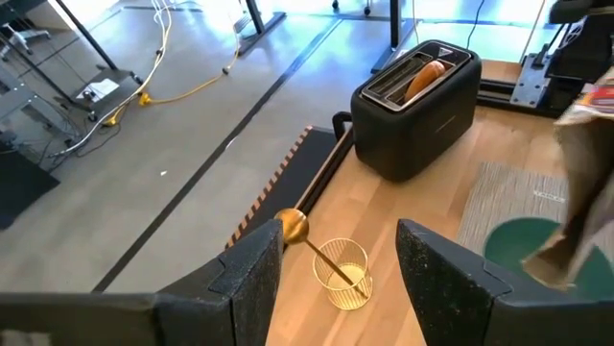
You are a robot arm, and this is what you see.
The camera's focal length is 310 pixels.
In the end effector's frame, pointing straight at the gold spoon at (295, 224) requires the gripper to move down.
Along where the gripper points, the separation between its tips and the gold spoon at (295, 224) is 12.0 inches.
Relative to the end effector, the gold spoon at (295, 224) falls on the left.
